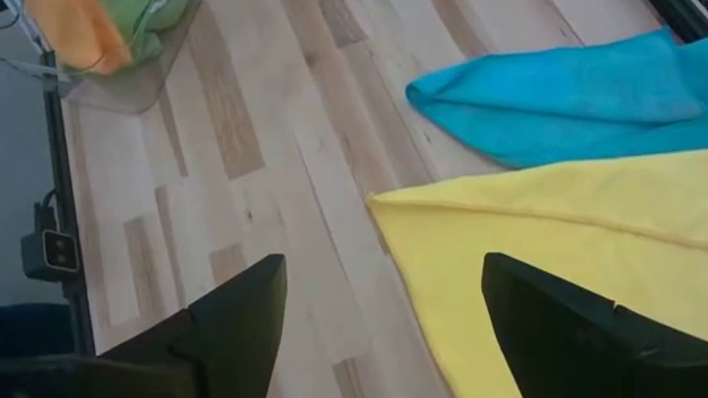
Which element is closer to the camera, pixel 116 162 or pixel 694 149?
pixel 694 149

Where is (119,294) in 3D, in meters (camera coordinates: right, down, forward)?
(-0.254, 0.103, 0.455)

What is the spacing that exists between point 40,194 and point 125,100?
15.3 centimetres

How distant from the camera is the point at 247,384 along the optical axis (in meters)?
0.08

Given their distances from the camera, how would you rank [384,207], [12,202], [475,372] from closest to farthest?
[475,372] < [384,207] < [12,202]

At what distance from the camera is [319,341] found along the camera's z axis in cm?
41.9

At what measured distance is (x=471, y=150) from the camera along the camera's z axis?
467 mm

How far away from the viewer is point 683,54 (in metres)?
0.46

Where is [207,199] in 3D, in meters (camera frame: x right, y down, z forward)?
(-0.166, 0.001, 0.481)

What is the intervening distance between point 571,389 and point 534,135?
1.408 ft

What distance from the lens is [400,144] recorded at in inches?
18.84

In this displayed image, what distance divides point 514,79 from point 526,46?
54 mm

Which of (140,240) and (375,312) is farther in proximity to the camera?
(140,240)

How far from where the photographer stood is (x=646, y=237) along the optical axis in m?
0.42

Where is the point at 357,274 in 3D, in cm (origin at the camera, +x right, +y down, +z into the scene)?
(0.4, 7.7, 43.7)

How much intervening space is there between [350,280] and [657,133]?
350 mm

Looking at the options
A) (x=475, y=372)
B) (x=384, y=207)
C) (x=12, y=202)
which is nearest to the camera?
(x=475, y=372)

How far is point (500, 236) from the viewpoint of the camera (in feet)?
1.42

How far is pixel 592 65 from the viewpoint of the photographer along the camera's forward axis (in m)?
0.48

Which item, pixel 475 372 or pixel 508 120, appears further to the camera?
pixel 508 120

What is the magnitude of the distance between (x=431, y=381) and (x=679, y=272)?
0.829ft

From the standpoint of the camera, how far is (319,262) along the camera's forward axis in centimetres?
44.5

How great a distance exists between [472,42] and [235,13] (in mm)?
313
